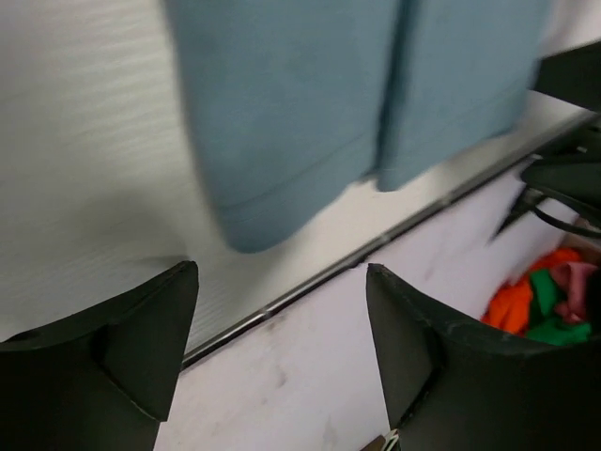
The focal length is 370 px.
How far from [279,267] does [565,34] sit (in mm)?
251

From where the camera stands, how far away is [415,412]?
86 mm

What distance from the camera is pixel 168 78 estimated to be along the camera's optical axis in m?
0.107

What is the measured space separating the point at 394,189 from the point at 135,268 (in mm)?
133

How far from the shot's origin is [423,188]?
0.242 m

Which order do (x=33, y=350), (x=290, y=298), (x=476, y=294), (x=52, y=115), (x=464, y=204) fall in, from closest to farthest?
(x=33, y=350)
(x=52, y=115)
(x=290, y=298)
(x=464, y=204)
(x=476, y=294)

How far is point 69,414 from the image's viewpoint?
68mm

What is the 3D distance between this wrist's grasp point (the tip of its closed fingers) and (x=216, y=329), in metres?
0.060

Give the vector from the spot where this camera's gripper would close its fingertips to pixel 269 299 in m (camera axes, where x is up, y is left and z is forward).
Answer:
(-0.021, 0.008, 0.052)

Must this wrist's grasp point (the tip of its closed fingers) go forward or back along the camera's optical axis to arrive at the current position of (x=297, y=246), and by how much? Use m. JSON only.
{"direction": "forward", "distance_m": 0.041}

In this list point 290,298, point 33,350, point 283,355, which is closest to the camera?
point 33,350

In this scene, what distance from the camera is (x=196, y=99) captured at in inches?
4.56

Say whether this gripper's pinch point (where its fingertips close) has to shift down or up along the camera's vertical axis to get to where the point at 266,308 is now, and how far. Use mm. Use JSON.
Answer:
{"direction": "down", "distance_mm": 27}

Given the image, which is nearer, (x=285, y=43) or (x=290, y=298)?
(x=285, y=43)

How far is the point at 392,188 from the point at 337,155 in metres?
0.043

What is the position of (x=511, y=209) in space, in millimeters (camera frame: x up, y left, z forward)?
(20, -233, 391)

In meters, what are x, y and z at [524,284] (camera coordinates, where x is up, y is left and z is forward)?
(-0.096, -0.403, 0.637)

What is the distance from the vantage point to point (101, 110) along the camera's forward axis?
101mm

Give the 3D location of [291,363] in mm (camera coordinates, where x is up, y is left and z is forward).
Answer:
(-94, 1, 259)

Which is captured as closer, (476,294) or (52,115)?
(52,115)

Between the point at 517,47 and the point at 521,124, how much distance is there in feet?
0.295

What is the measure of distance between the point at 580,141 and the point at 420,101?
306 mm

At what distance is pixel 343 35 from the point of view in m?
0.137

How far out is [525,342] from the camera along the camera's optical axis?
0.070 metres

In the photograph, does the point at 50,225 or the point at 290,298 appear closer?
the point at 50,225

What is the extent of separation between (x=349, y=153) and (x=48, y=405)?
0.484ft

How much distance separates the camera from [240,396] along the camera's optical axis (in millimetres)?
239
